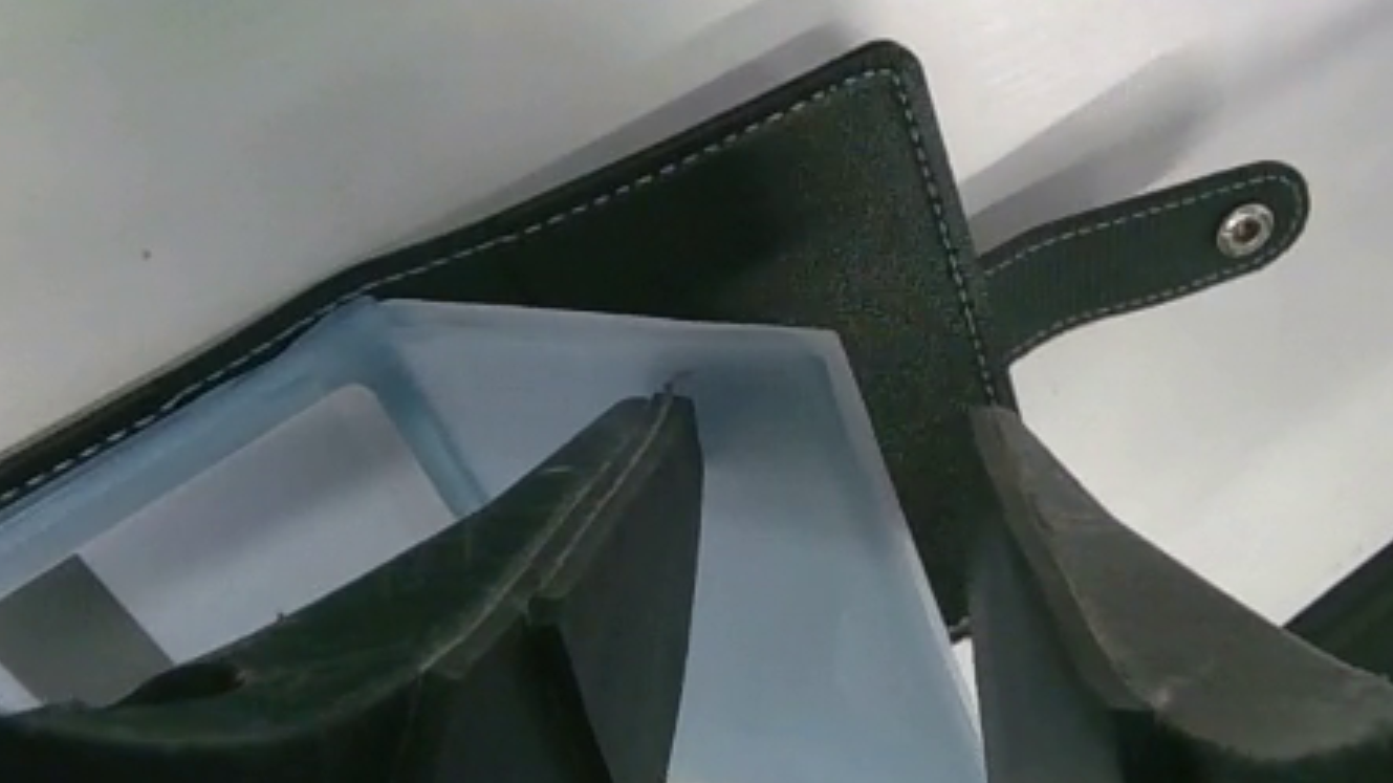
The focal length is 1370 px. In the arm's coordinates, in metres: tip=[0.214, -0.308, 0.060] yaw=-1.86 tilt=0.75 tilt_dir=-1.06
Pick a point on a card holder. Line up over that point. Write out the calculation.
Card holder: pixel (768, 221)
Where the gripper would land: (792, 403)
Gap right in the picture ≈ 0.013 m
Gap up in the picture ≈ 0.010 m
Picture right, in the arm's axes = (cos(yaw), sin(yaw)) = (cos(-1.86), sin(-1.86)) = (-0.285, -0.958)
Picture up, in the arm's axes = (-sin(yaw), cos(yaw)) = (0.958, -0.285)
Move = gap right × picture right + gap up × picture up = 0.013 × (-0.285, -0.958) + 0.010 × (0.958, -0.285) = (0.006, -0.015) m
Goal = tip + move = (0.214, -0.308) + (0.006, -0.015) = (0.220, -0.323) m
Length of the move = √(0.006² + (-0.015)²) = 0.016 m
Lined up before the move (within 0.02 m)? 0.016 < 0.02, so yes
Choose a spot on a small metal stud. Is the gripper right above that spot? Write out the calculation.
Small metal stud: pixel (1253, 221)
Where the gripper would land: (792, 403)
Gap right in the picture ≈ 0.105 m
Gap up in the picture ≈ -0.007 m, ignoring height (the point only appears above the landing spot because of the viewpoint)
Picture right, in the arm's axes = (cos(yaw), sin(yaw)) = (cos(-1.86), sin(-1.86)) = (-0.285, -0.958)
Picture up, in the arm's axes = (-sin(yaw), cos(yaw)) = (0.958, -0.285)
Move = gap right × picture right + gap up × picture up = 0.105 × (-0.285, -0.958) + (-0.007) × (0.958, -0.285) = (-0.037, -0.099) m
Goal = tip + move = (0.214, -0.308) + (-0.037, -0.099) = (0.177, -0.407) m
Length of the move = √((-0.037)² + (-0.099)²) = 0.106 m
Lined up (within 0.02 m)? 0.106 ≥ 0.02, so no
